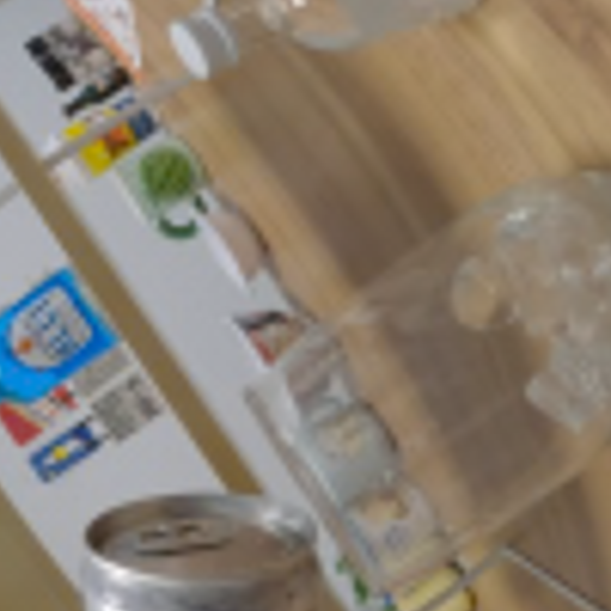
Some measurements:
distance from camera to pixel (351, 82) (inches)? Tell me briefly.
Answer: Approximately 10.0 in.
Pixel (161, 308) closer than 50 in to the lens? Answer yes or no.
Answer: no
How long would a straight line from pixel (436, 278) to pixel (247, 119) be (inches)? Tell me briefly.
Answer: Straight line: 13.1 in.
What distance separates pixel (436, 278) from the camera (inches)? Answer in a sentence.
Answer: It's 4.6 in away.
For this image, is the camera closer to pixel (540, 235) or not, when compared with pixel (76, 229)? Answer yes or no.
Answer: yes
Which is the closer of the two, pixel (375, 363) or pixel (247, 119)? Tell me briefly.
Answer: Should be pixel (375, 363).
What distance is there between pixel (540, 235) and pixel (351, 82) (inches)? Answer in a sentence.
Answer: They're about 6.7 in apart.
